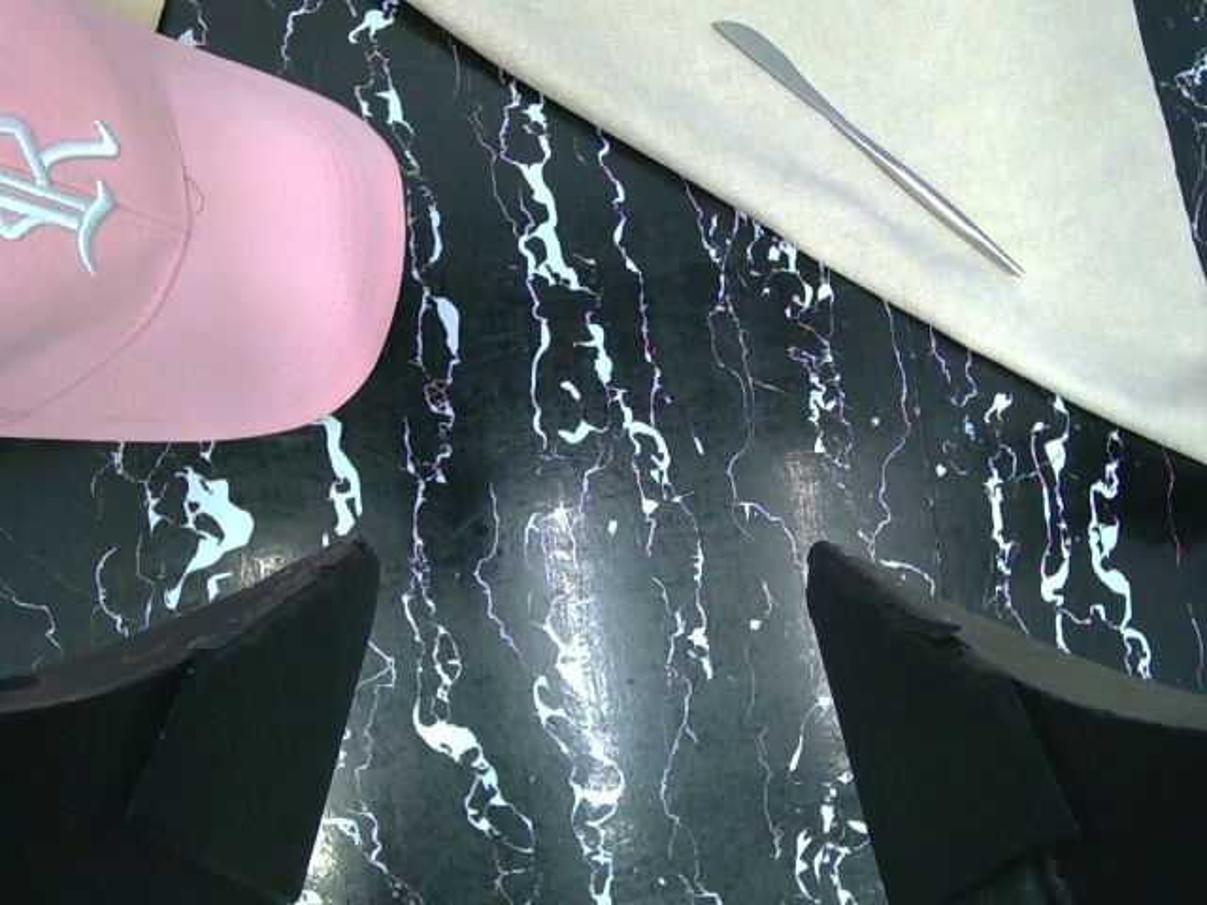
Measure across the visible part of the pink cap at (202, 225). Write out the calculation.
True size ≈ 15.1 cm
Endpoints: (202, 51), (202, 438)
Size in pixels = 438 − 51 = 387 px
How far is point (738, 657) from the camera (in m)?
0.370
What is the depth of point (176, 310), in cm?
26.4
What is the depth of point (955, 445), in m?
0.405
